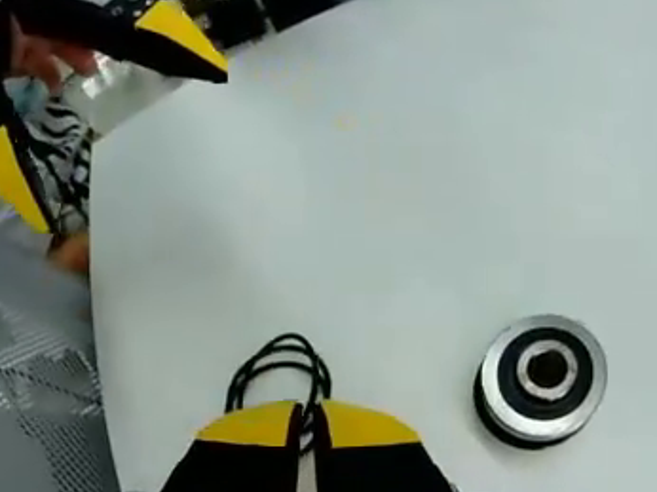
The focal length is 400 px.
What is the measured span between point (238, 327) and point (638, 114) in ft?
0.826

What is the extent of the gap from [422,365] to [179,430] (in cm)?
10.0

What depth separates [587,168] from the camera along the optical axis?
6.66 inches

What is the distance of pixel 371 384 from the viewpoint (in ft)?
0.458

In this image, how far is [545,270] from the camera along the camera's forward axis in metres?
0.145

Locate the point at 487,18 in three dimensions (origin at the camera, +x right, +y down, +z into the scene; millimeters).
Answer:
(159, -217, 325)

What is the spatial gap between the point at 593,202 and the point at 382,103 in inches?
6.33

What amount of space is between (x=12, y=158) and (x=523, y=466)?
195 millimetres

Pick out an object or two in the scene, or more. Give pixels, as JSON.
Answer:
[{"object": "rings", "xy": [276, 373]}]

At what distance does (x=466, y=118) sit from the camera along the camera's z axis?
0.739 feet

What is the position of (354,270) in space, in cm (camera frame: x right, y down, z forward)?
(1.1, 1.1, 17.7)

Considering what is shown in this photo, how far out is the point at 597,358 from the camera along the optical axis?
3.88 inches

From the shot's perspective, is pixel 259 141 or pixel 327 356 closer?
pixel 327 356

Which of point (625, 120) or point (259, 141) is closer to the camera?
point (625, 120)

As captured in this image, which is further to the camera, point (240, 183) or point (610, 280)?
point (240, 183)

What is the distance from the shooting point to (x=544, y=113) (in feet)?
0.676

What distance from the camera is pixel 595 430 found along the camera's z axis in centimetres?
9.9

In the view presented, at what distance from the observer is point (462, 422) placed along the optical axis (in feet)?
0.392
